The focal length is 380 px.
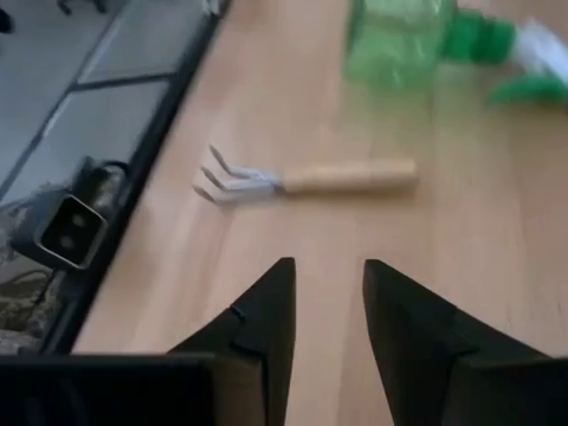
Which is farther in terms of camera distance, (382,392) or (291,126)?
(291,126)

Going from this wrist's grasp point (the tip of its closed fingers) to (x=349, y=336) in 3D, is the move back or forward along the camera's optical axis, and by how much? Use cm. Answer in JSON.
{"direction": "forward", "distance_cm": 10.5}

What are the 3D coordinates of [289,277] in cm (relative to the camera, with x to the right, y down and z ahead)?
(0.1, 1.5, 9.1)

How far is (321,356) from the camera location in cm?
21.2

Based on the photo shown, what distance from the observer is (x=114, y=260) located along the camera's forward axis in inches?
11.78

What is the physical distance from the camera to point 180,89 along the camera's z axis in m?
0.397

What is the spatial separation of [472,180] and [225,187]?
17.7 cm

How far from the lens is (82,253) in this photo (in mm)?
281

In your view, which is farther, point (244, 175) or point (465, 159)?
point (244, 175)

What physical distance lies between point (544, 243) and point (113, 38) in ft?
8.992

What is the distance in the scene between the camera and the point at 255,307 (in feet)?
0.244

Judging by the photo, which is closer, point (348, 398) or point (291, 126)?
point (348, 398)

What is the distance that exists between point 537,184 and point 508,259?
55 mm

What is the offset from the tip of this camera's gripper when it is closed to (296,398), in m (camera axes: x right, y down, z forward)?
(-0.008, 0.081, 0.096)

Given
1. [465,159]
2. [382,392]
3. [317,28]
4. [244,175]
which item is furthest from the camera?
[317,28]

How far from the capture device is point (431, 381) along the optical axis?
0.212 ft

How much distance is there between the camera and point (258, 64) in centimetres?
38.0

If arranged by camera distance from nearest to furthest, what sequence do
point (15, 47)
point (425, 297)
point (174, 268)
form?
point (425, 297)
point (174, 268)
point (15, 47)

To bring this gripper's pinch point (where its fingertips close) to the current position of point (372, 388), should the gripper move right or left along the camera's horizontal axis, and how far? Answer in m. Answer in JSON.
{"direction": "right", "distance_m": 0.031}

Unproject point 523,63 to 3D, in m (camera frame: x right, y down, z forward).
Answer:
(0.166, -0.104, 0.258)

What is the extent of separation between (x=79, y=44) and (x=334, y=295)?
2.882 meters

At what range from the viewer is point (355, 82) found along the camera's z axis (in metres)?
0.293

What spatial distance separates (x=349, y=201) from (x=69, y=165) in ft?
6.171

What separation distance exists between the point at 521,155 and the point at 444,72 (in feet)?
0.320

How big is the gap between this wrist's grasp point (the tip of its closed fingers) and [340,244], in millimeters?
139

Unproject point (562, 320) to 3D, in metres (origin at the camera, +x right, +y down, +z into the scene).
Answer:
(0.139, 0.053, 0.185)

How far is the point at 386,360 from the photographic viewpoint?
0.086 m
